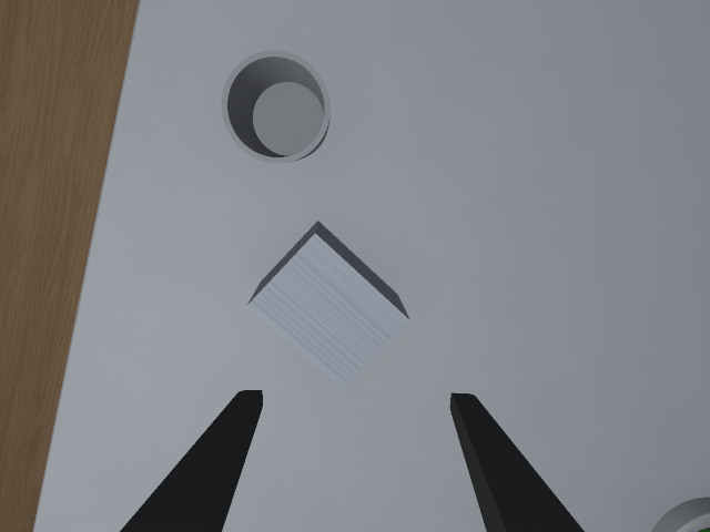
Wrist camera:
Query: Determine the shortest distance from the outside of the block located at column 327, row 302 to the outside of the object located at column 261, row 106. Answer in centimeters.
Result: 4.2 cm
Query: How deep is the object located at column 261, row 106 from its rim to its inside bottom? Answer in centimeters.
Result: 7.4 cm
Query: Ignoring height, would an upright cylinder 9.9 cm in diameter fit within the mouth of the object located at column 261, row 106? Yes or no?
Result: no
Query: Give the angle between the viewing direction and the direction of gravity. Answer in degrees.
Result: 13°
